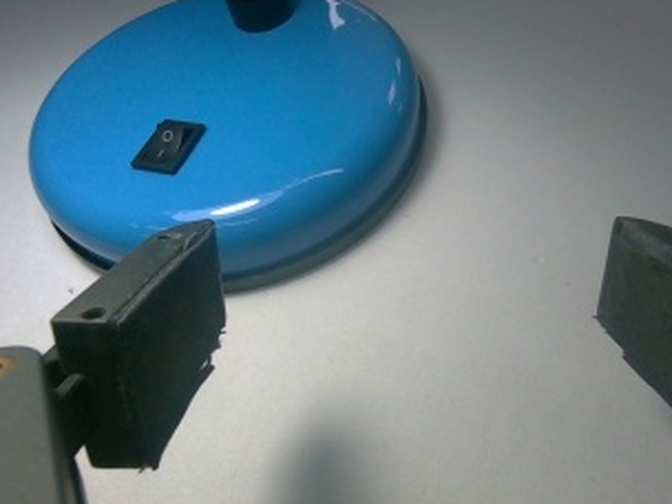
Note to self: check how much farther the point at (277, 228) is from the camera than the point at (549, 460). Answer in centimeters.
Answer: 2.9 centimetres
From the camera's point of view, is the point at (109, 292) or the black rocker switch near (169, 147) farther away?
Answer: the black rocker switch near (169, 147)
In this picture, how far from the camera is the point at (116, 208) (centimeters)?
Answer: 14.6 centimetres
